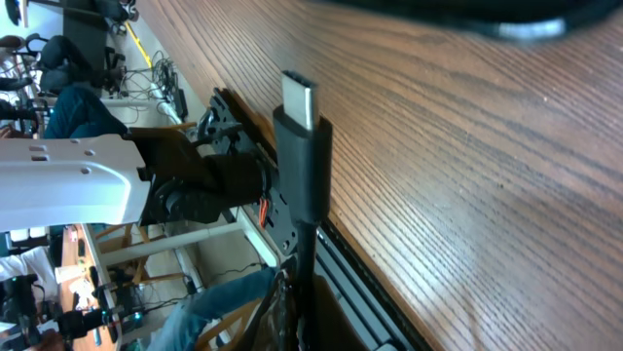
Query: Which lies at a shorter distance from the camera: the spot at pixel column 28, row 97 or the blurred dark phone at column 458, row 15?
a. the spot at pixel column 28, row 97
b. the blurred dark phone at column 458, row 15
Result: b. the blurred dark phone at column 458, row 15
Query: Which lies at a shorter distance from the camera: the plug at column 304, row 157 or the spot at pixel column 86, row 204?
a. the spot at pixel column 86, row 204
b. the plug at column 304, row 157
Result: b. the plug at column 304, row 157
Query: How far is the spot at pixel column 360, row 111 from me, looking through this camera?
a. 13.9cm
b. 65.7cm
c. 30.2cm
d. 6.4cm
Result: c. 30.2cm
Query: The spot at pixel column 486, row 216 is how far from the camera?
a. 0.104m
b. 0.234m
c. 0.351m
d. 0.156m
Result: b. 0.234m
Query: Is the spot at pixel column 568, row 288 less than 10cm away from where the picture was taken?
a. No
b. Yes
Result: a. No
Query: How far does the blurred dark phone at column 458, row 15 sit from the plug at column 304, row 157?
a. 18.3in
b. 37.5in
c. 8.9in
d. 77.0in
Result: c. 8.9in
